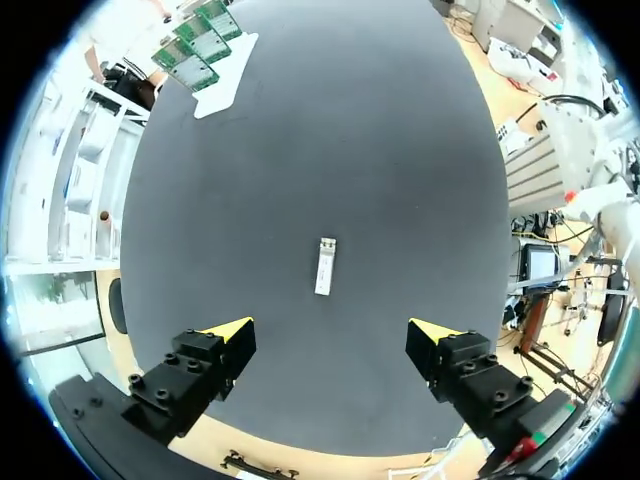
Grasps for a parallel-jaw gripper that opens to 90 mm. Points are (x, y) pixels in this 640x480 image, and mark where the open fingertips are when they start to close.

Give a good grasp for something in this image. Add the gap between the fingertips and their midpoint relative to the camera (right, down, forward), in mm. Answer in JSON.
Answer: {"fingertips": [[309, 264], [344, 268]], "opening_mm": 36, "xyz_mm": [-3, 22, 213]}

